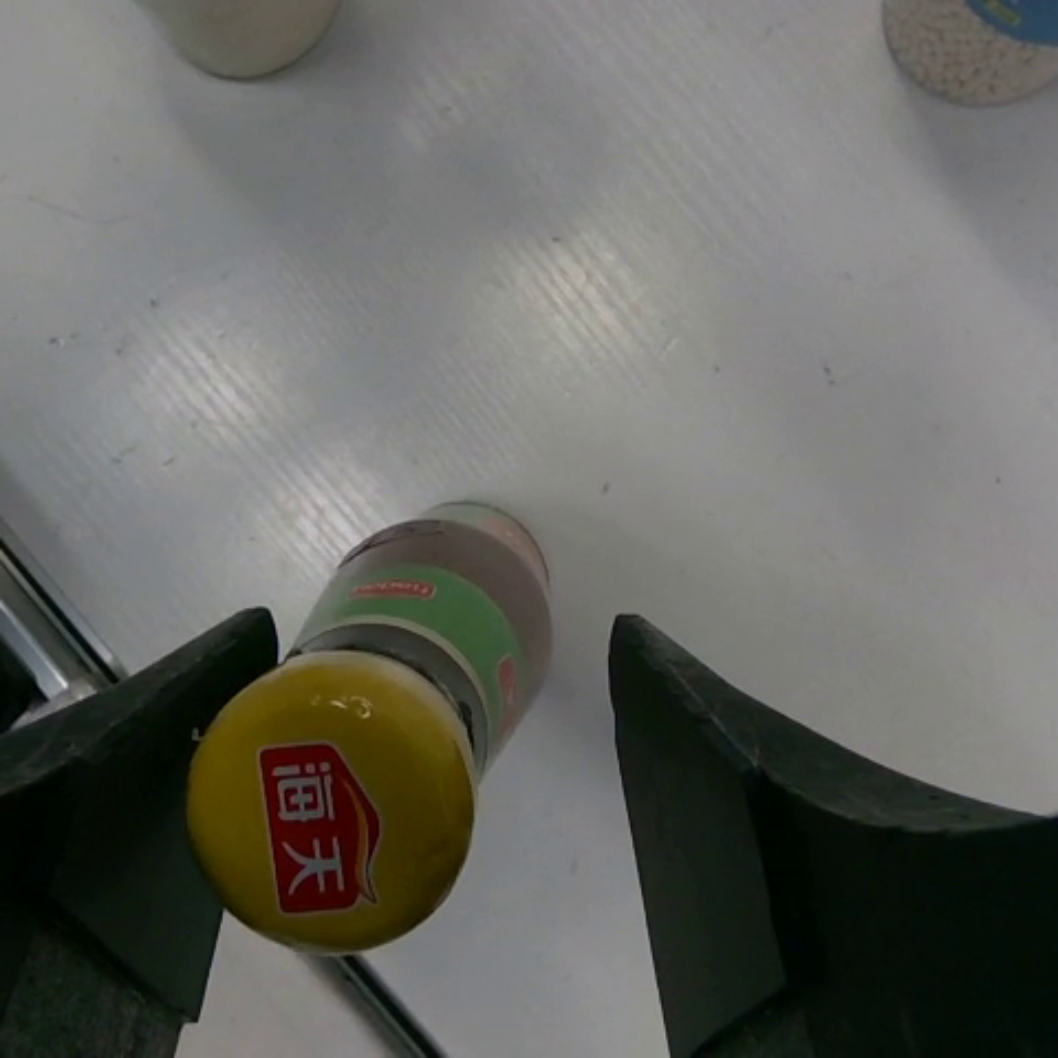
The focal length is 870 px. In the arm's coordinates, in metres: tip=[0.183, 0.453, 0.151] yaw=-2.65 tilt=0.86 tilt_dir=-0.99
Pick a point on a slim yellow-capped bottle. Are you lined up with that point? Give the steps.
Slim yellow-capped bottle: pixel (336, 772)
Where the gripper would land if lowered straight down: (438, 632)
Offset right in the picture ≈ -0.003 m
Offset up in the picture ≈ -0.008 m
Picture right, in the arm's axes = (cos(yaw), sin(yaw)) = (cos(-2.65), sin(-2.65)) = (-0.882, -0.472)
Picture up, in the arm's axes = (-sin(yaw), cos(yaw)) = (0.472, -0.882)
Move = offset right × picture right + offset up × picture up = -0.003 × (-0.882, -0.472) + (-0.008) × (0.472, -0.882) = (-0.001, 0.008) m
New position = tip + move = (0.183, 0.453) + (-0.001, 0.008) = (0.182, 0.461) m
Distance to move = √((-0.001)² + 0.008²) = 0.008 m
Lined up (within 0.02 m)? 0.008 < 0.02, so yes
